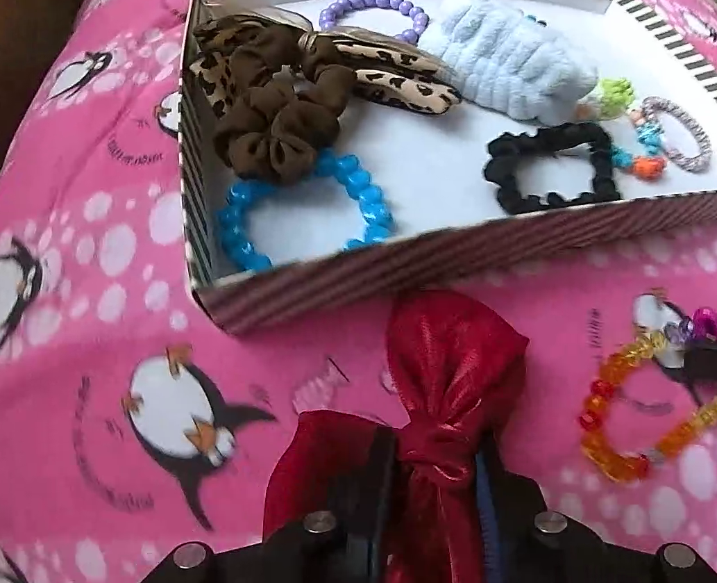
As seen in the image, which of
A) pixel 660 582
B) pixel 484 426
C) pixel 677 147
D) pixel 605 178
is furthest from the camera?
pixel 677 147

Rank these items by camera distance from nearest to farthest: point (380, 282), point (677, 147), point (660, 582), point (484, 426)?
point (660, 582)
point (484, 426)
point (380, 282)
point (677, 147)

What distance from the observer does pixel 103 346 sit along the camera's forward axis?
13.6cm

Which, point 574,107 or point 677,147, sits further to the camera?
point 677,147

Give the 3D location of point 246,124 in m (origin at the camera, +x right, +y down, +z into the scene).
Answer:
(-0.042, -0.061, 0.146)

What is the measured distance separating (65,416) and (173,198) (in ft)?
0.308

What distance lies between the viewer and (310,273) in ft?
0.375

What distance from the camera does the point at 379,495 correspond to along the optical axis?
0.274 ft

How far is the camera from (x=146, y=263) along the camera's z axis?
151 mm

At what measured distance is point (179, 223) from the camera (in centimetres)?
15.9

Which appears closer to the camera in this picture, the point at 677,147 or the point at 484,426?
the point at 484,426

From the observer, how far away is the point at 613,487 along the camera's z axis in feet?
0.390

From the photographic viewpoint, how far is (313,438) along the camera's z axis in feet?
0.389

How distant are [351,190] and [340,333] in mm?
55

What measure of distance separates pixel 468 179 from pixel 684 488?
0.155 m

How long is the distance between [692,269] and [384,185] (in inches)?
6.00

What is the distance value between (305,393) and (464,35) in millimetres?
170

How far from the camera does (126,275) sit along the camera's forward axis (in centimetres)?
14.8

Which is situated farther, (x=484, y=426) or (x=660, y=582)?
(x=484, y=426)

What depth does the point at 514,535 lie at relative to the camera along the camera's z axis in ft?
0.226

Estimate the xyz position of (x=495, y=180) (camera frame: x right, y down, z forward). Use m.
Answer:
(0.052, -0.044, 0.157)

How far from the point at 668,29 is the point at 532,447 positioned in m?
0.332

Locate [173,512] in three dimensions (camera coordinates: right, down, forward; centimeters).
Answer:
(-6.1, 6.6, 11.3)
